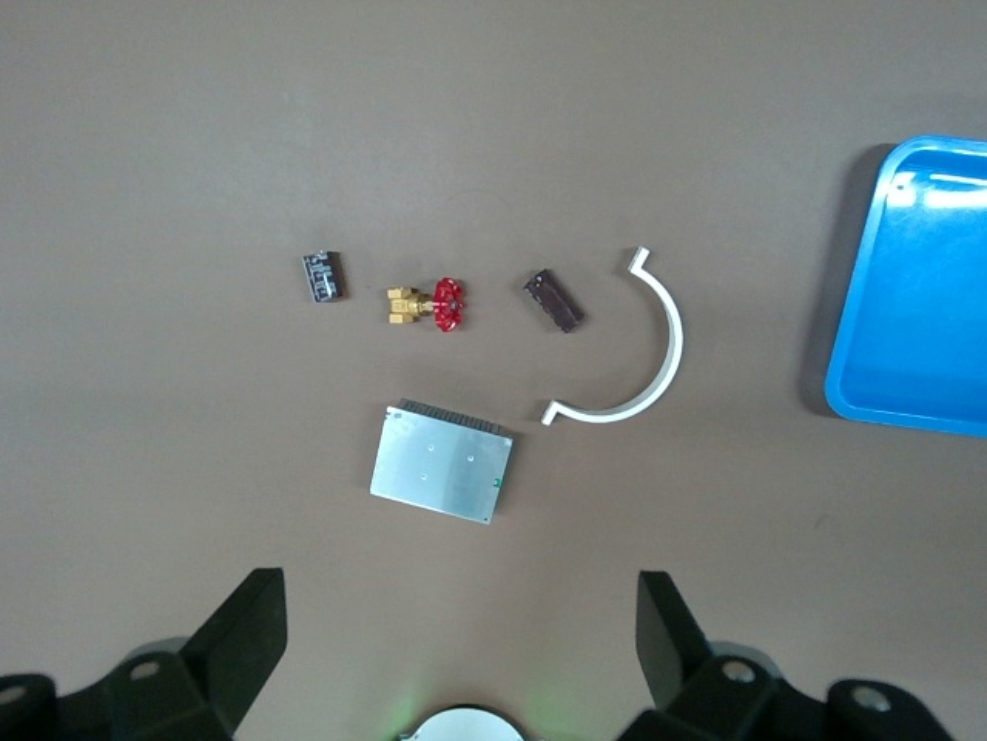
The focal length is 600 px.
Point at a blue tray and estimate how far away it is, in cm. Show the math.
Pixel: (864, 372)
Endpoints: (896, 145), (896, 425)
Apparent span = 425 - 145 = 280 px
Real span: about 26.0 cm
Distance = focal length * real span / apparent span = 600 * 26.0 / 280 = 55.7 cm
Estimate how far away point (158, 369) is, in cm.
64.2
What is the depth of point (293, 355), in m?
0.631
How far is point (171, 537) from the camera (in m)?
0.688
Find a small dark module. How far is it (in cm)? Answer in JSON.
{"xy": [321, 278], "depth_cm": 59.0}
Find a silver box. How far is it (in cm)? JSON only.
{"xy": [443, 460], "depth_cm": 60.9}
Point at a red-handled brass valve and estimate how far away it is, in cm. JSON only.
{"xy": [429, 303], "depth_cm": 59.0}
